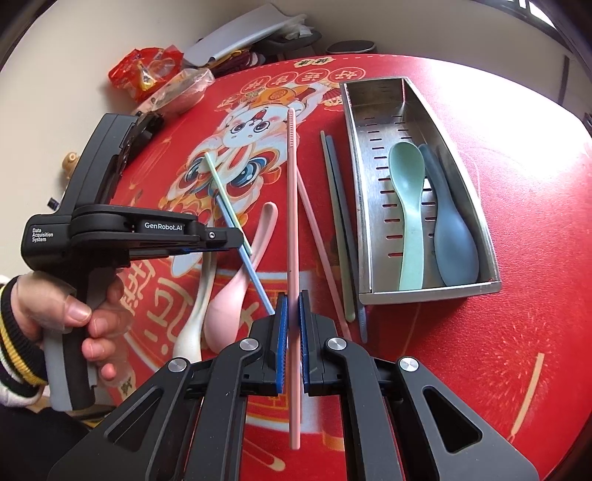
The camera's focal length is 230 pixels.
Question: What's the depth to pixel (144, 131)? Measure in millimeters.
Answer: 491 mm

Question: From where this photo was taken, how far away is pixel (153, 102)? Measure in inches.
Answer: 23.3 in

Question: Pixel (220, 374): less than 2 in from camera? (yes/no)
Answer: no

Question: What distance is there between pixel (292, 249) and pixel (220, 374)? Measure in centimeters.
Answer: 8.2 cm

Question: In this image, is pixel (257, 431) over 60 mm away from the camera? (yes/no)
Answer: yes

